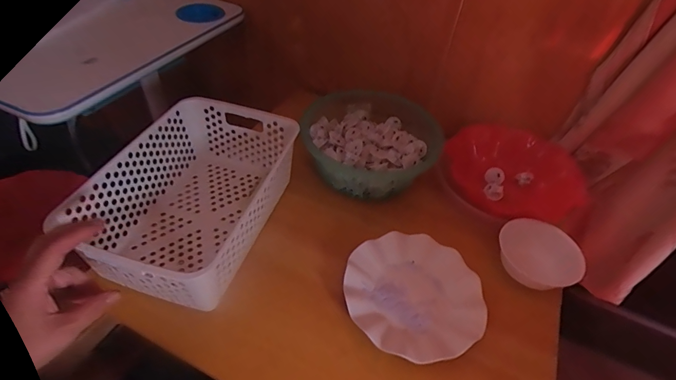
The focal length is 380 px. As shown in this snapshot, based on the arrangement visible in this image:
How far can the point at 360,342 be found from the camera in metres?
0.47

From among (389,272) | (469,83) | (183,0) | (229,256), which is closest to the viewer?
(229,256)

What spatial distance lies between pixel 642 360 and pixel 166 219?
1.50 m

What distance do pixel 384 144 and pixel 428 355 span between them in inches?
14.11

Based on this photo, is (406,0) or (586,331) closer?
(406,0)

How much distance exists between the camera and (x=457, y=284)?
1.758 ft

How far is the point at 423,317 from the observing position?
19.75 inches

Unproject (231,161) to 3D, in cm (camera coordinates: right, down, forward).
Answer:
(-19.5, -5.2, 69.4)

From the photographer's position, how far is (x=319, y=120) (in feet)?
2.26

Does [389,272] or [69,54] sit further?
[69,54]

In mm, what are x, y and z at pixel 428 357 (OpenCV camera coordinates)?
(107, 199, 451)

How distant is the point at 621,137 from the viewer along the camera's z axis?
1.971ft

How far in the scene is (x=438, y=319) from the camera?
1.638 ft

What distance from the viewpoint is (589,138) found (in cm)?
63.9

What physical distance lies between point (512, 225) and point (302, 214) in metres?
0.32

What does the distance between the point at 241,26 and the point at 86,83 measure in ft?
1.07

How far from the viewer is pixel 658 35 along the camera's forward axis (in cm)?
50.9

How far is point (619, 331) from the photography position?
1.26m

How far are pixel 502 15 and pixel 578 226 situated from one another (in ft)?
1.42

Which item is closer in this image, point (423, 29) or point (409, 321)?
point (409, 321)

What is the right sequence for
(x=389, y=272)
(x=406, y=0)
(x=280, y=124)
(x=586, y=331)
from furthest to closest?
(x=586, y=331)
(x=406, y=0)
(x=280, y=124)
(x=389, y=272)

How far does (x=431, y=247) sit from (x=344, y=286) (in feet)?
0.49

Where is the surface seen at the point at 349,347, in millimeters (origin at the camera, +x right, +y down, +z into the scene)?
(14, 192, 462)
